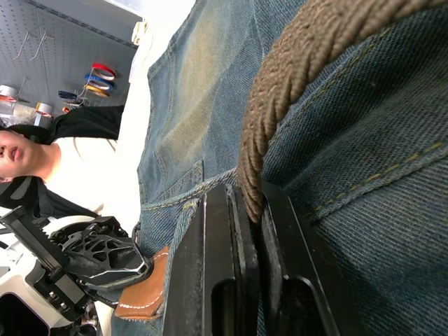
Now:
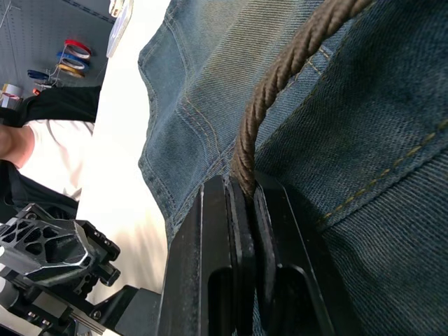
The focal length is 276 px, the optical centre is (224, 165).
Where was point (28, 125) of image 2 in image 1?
[56, 142]
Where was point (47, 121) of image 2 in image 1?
[74, 138]
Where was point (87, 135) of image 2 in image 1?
[110, 151]
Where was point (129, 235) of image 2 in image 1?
hidden
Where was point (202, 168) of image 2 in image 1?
hidden
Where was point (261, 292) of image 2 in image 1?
on the gripper
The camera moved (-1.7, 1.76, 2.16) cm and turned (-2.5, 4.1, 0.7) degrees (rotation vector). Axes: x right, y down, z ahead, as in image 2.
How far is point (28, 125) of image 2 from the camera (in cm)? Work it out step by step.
Match in image 1: (56, 142)
Lens distortion: small
Corrected for the turn = (56, 142) rotated by (2.5, -4.1, -0.7) degrees = (26, 131)
Shift in y = 131 − 125 = 6 px, too small to triangulate
Estimated depth ≈ 89.6 cm
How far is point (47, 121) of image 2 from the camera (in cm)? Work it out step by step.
Match in image 1: (74, 138)
Lens distortion: small
Corrected for the turn = (74, 138) rotated by (2.5, -4.1, -0.7) degrees = (46, 126)
Shift in y = 126 − 121 = 5 px, too small to triangulate
Estimated depth ≈ 89.9 cm
